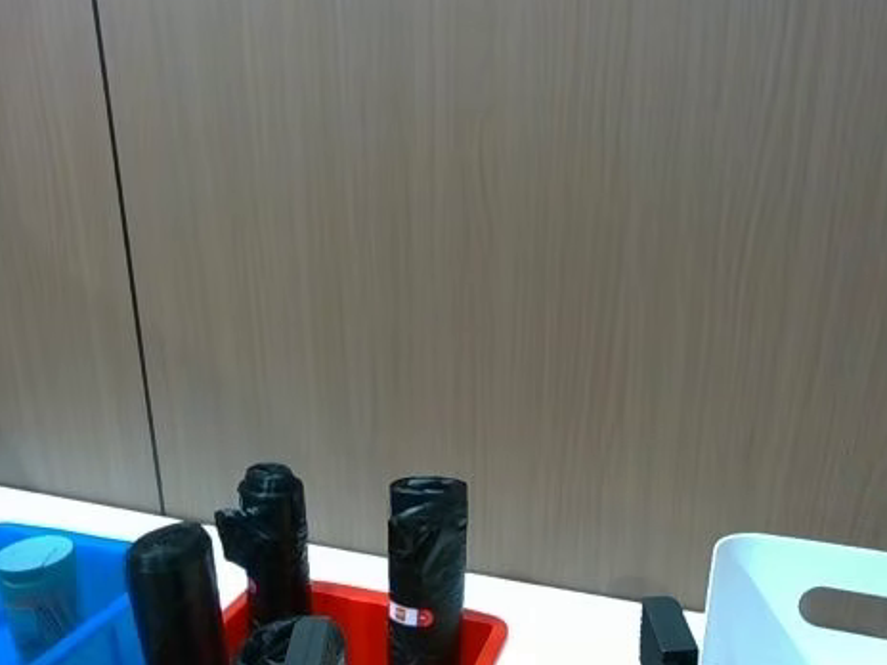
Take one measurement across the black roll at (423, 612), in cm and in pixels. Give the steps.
Real size ≈ 4.0 cm
Edge pixels: (391, 612), (459, 614)
Apparent size = √((459 - 391)² + (614 - 612)²) = 68 px
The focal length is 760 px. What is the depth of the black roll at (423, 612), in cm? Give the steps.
Distance from the camera = focal length × real size / apparent size = 760 × 4.0 / 68 = 44.7 cm
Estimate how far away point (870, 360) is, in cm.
50.4
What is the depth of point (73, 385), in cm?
72.4
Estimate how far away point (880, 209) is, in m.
0.475
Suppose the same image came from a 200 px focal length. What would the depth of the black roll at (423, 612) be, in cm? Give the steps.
Distance from the camera = focal length × real size / apparent size = 200 × 4.0 / 68 = 11.8 cm
